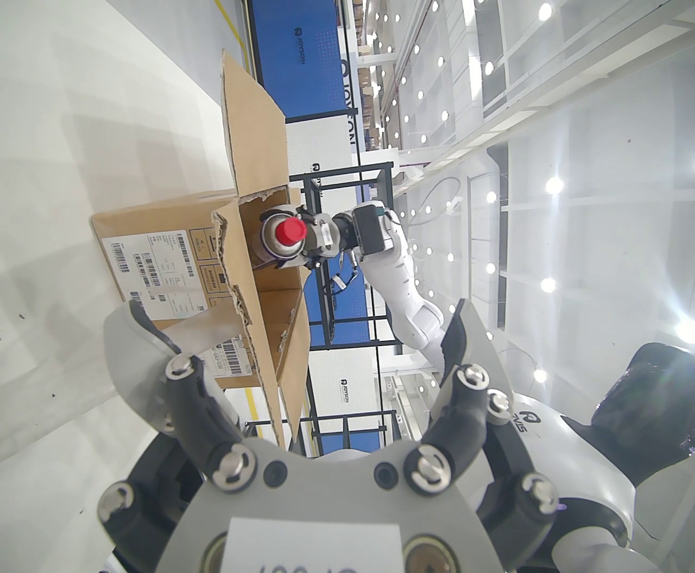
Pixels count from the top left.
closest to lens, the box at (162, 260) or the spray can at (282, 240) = The box
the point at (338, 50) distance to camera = 276.7cm
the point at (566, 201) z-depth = 370.4cm
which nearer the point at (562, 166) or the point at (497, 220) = The point at (562, 166)
